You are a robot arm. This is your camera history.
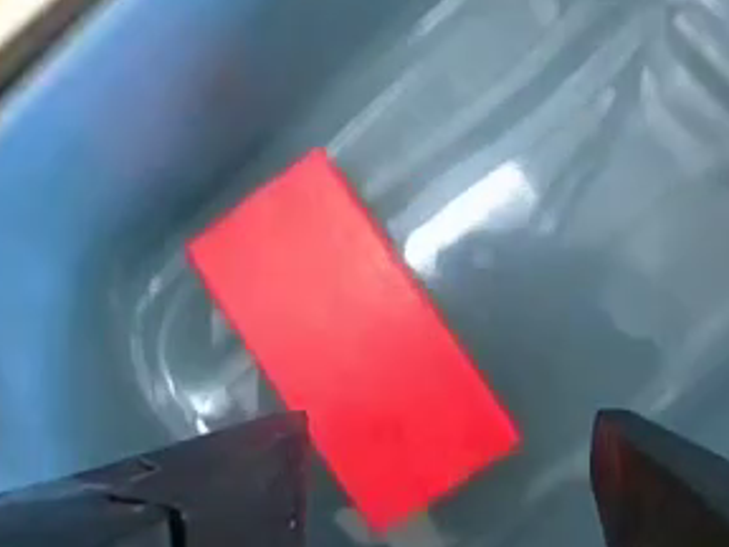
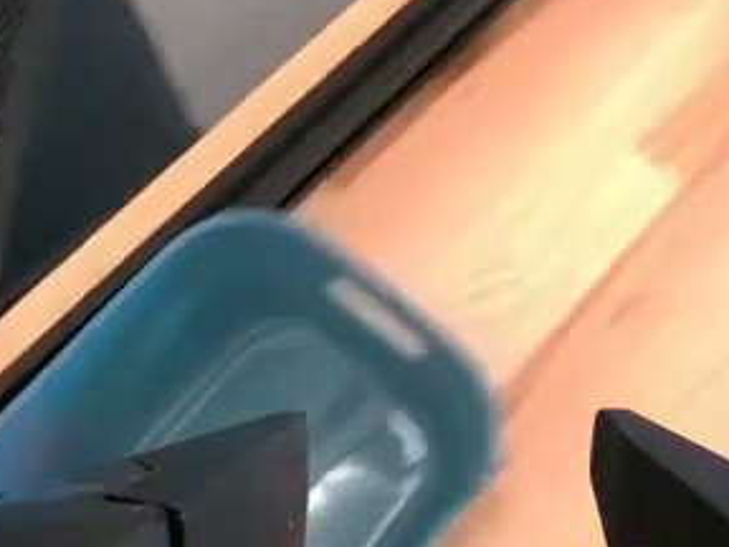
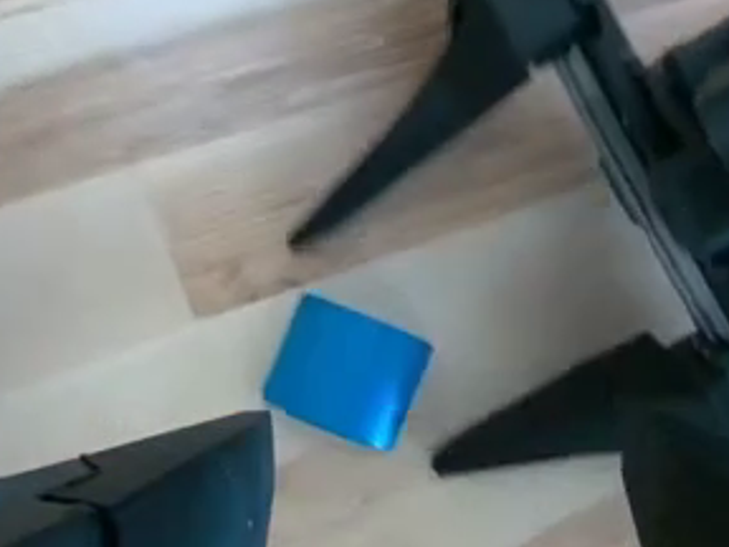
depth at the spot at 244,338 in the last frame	220 mm
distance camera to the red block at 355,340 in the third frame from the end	132 mm
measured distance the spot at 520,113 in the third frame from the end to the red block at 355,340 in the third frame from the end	52 mm
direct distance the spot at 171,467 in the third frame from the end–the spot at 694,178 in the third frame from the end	105 mm
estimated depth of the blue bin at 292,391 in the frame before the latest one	260 mm
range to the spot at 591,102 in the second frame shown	297 mm
